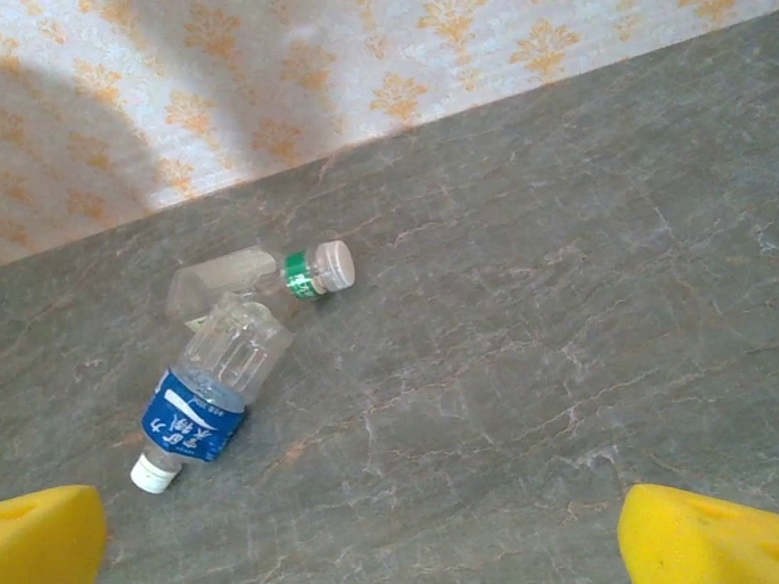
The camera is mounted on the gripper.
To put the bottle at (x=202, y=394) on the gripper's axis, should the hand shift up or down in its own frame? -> down
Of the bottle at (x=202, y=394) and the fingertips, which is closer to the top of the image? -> the bottle at (x=202, y=394)
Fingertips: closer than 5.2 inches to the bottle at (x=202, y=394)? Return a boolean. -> false
